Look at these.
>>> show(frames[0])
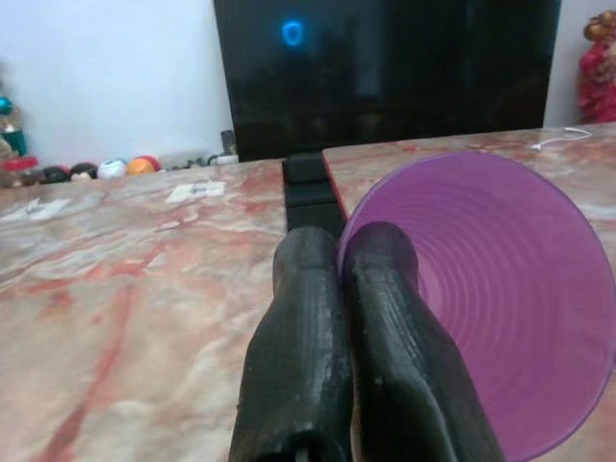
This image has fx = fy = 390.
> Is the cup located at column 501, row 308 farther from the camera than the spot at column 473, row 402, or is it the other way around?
cup located at column 501, row 308
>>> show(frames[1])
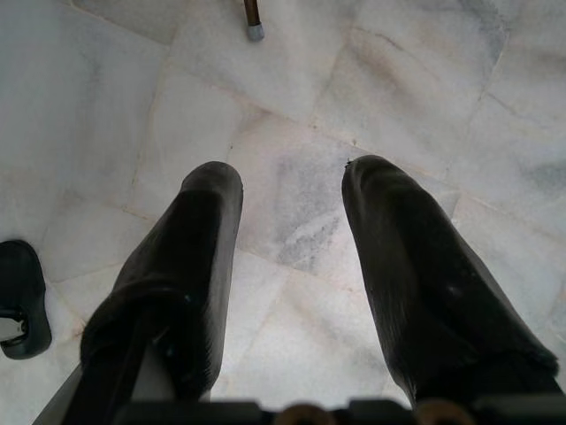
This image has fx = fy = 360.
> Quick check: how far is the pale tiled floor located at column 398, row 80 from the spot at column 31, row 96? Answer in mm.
657
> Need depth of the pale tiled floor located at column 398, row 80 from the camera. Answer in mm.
672
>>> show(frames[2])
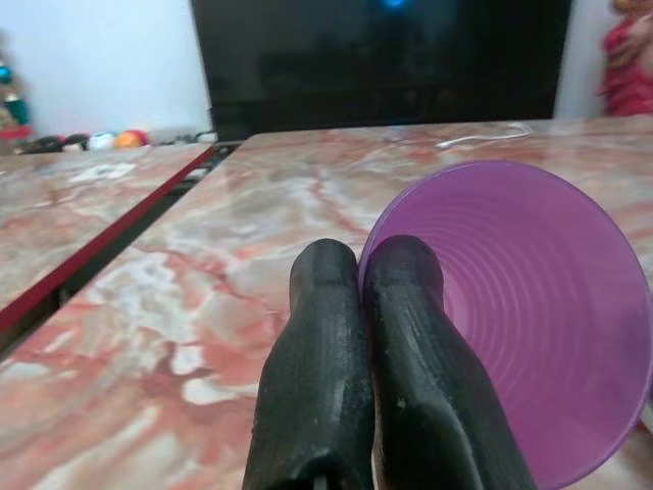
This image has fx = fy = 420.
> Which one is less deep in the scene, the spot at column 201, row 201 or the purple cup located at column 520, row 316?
purple cup located at column 520, row 316
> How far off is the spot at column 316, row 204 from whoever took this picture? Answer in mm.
520
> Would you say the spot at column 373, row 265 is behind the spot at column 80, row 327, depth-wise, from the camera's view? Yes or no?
No.
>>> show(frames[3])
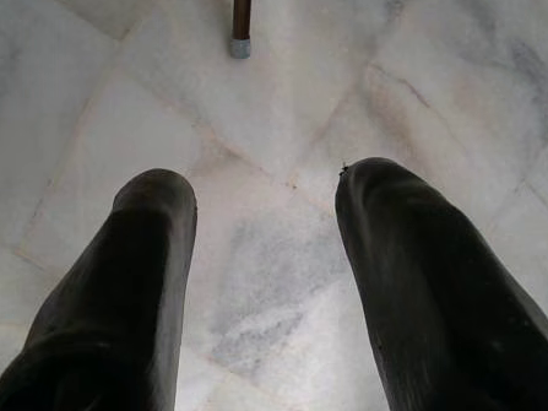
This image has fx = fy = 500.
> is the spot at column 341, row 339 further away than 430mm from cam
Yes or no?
Yes.
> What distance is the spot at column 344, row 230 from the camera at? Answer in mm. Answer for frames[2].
449
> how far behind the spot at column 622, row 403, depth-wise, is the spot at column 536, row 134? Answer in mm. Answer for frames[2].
654
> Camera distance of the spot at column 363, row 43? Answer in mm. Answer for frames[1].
663
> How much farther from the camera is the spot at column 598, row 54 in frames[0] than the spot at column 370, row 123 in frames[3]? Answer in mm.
584
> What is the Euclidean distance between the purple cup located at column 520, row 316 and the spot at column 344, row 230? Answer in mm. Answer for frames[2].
319
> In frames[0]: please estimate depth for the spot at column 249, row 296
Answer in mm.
383
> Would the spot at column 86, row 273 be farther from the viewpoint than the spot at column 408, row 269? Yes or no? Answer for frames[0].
Yes.
